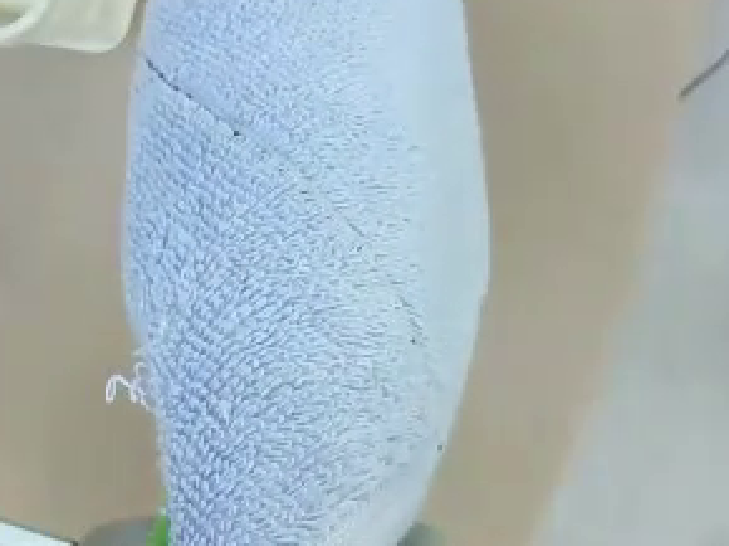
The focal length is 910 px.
point <328, 295> further than 6.9 centimetres from cam
(yes/no) yes
Is point <456, 305> farther from the camera than point <717, 162>, or is it the other way around? Reply in plain English. My answer is point <717, 162>.
Could you estimate how far point <297, 139> is from the camera? Reply in plain English. Around 12.4 centimetres.
Point <717, 162> and point <209, 305>: distance? Reply in plain English. The distance is about 149.6 centimetres.
What depth would a depth sensor at the camera report for point <629, 91>? Reply in plain English. 53.0 centimetres, roughly.
